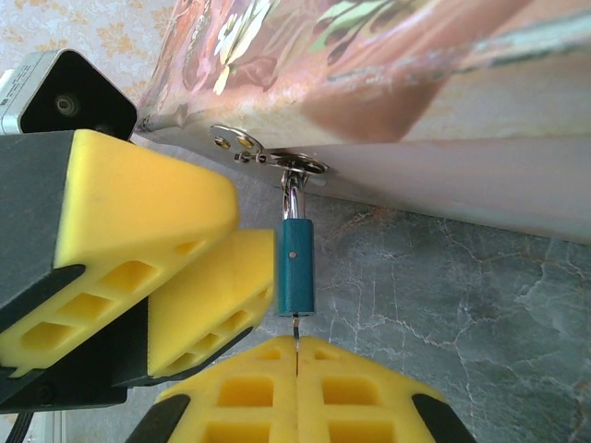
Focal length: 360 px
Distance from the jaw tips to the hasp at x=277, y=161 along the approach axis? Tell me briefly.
The remaining forward travel before the fingers are even with the hasp at x=277, y=161 is 3cm.

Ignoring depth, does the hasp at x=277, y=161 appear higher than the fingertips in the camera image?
Yes.

